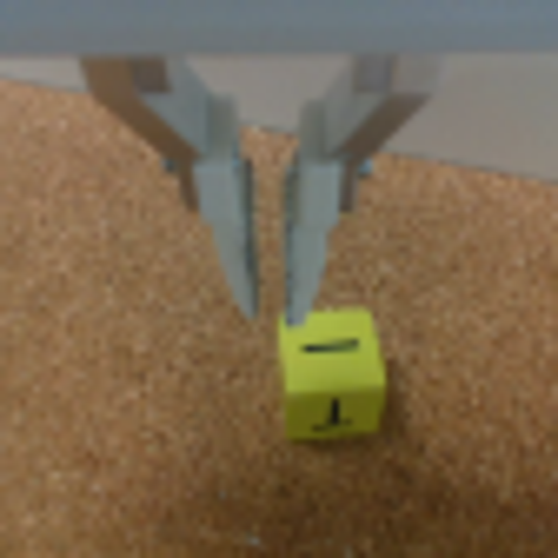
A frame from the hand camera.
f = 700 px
The camera is separated from the yellow block located at x=335, y=375 by 23.1 cm.
The cork worktop located at x=102, y=415 appears at a camera distance of 26.0 cm.
In camera coordinates, the point at x=142, y=461 has a depth of 24.8 cm.
The z-distance from the camera to the point at x=129, y=514 is 23.7 cm.
The distance between the lens and the point at x=441, y=229 is 31.8 cm.
Measured from the camera, the point at x=514, y=122 is 33.2 cm away.
